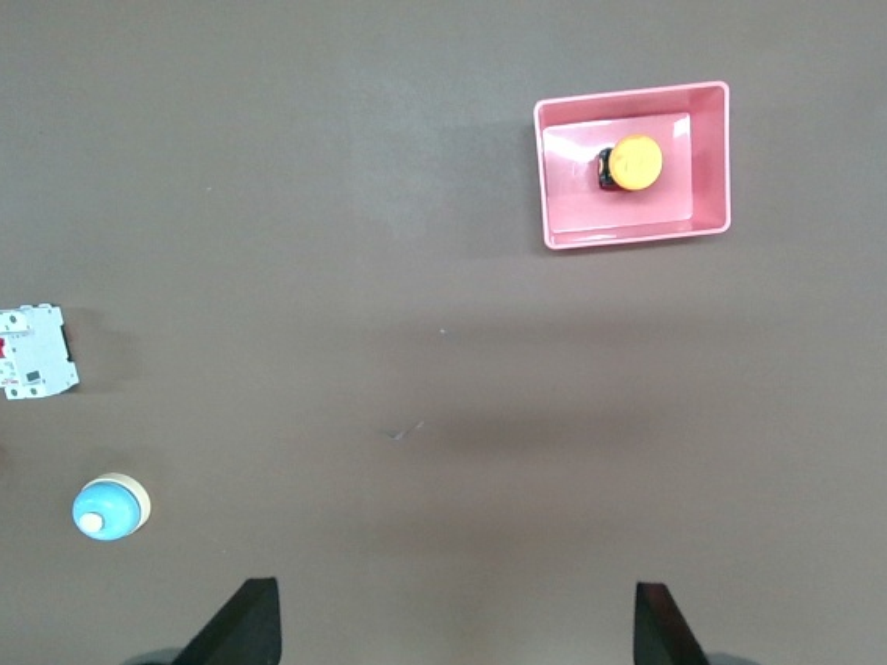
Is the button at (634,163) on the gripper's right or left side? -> right
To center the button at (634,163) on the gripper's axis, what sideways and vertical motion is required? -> right 11 cm, then up 18 cm
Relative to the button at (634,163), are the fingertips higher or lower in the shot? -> lower
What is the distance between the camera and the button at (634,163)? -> ~44 cm
